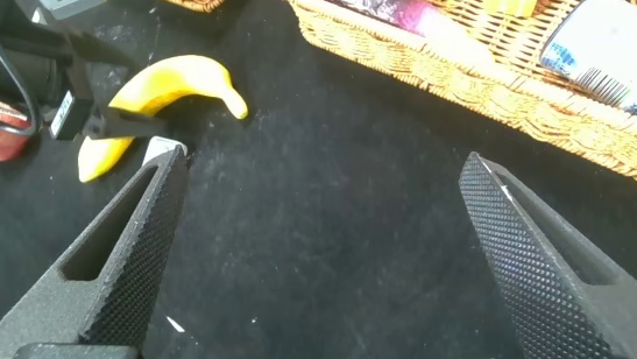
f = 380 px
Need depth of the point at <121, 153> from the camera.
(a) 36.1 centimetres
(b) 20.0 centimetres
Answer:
a
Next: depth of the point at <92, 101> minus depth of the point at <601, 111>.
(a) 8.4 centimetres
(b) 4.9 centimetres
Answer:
a
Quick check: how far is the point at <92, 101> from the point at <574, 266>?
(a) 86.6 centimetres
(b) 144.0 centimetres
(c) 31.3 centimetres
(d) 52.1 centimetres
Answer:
c
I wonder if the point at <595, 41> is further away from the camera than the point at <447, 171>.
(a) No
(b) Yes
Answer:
a
